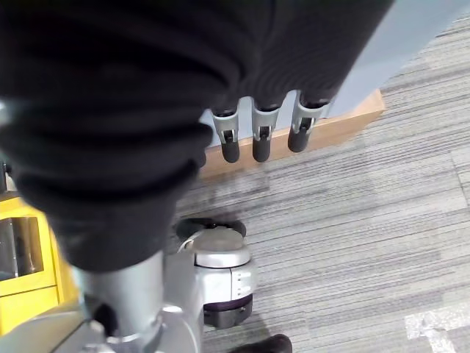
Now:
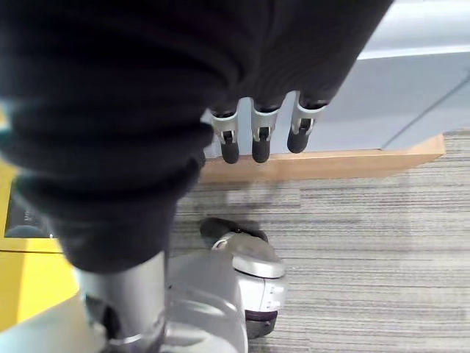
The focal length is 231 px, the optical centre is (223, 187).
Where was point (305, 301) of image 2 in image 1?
[293, 276]
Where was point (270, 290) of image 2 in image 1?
[237, 278]
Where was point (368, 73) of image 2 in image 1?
hidden
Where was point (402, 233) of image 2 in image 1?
[367, 192]
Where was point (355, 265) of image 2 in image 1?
[331, 231]
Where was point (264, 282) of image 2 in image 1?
[231, 271]
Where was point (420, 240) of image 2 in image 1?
[385, 195]
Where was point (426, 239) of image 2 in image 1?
[390, 192]
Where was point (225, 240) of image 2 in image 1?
[191, 239]
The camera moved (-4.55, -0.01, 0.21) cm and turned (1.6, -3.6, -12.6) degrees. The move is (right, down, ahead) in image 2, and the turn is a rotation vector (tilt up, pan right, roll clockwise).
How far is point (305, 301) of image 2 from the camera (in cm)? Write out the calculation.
Match in image 1: (293, 276)
Lens distortion: small
With the camera's turn undone = (293, 276) rotated by (-1.6, 3.6, 12.6) degrees = (287, 300)
Disparity in x = 287 − 305 = -18 px
Pixels from centre = 287 − 223 = 64 px
Depth = (focal length × move right − pixels from centre × move ahead) / disparity = (231 × (-4.55) − 64 × 0.21) / (-18) = (-1051.05 − 13.44) / (-18) = -1064.49 / (-18) = 59.1 cm
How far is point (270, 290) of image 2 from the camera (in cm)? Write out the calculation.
Match in image 1: (237, 278)
Lens distortion: small
With the camera's turn undone = (237, 278) rotated by (-1.6, 3.6, 12.6) degrees = (231, 288)
Disparity in x = 231 − 270 = -39 px
Pixels from centre = 231 − 223 = 8 px
Depth = (focal length × move right − pixels from centre × move ahead) / disparity = (231 × (-4.55) − 8 × 0.21) / (-39) = (-1051.05 − 1.68) / (-39) = -1052.73 / (-39) = 27.0 cm
